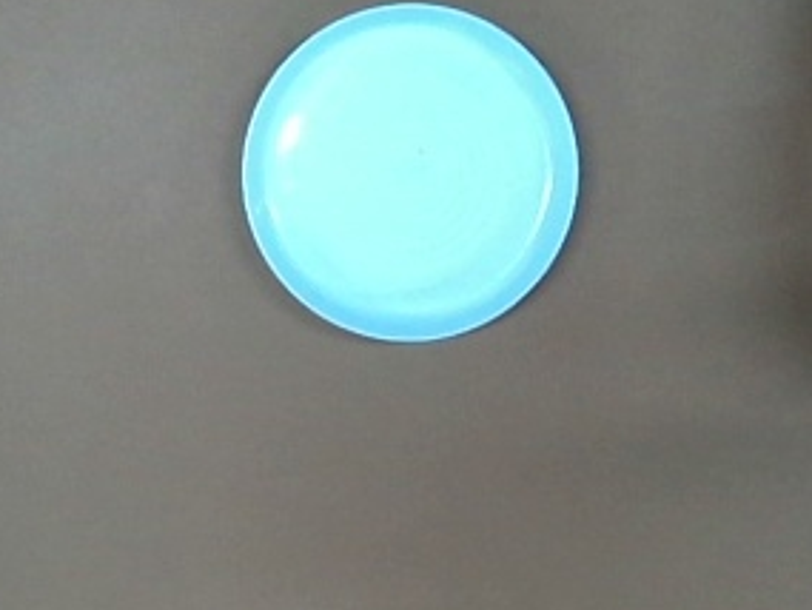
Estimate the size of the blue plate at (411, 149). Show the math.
Actual size ≈ 18.5 cm
Opposite edges: (410, 4), (410, 340)
Apparent size = 340 − 4 = 336 px
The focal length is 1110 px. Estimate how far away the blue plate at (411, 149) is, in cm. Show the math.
Depth = focal length × actual size / apparent size = 1110 × 18.5 / 336 = 61.1 cm
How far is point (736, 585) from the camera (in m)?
0.65
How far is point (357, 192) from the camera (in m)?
0.62
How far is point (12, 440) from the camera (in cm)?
65.7
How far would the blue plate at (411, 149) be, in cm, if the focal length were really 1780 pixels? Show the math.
Depth = focal length × actual size / apparent size = 1780 × 18.5 / 336 = 98.0 cm
